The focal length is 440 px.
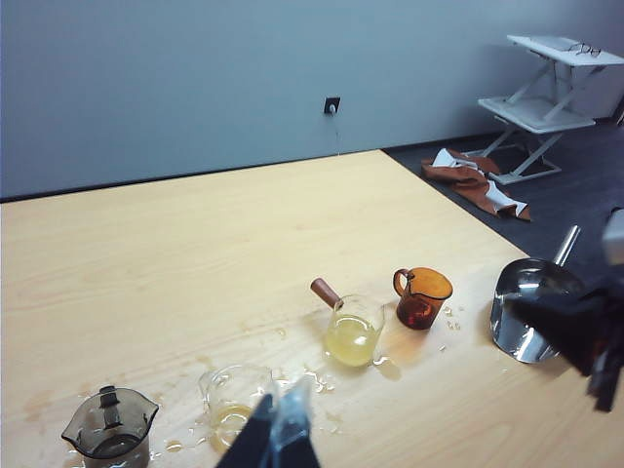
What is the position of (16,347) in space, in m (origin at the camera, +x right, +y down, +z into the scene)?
(-0.305, 0.113, 0.445)

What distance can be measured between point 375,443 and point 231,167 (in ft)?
6.381

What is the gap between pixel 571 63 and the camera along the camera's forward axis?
2.457 metres

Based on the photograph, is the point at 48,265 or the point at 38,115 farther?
the point at 38,115

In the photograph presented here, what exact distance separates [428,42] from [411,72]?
0.574 feet

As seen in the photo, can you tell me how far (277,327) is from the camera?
1.744 ft

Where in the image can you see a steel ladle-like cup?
(526,310)

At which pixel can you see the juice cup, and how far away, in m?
(353,329), 0.511 m

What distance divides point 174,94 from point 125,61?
0.748ft

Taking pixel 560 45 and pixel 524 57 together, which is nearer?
pixel 560 45

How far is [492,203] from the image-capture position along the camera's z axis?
8.120 ft

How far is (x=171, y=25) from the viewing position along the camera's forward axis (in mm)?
1683

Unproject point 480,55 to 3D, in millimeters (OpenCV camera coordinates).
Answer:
(984, -1110, 2740)

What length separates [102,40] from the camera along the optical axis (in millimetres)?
1569

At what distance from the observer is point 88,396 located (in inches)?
16.54

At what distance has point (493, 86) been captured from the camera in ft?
9.733

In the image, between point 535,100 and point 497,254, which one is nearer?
point 497,254

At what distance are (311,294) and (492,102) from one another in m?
2.745

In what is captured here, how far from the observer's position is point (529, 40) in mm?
2686
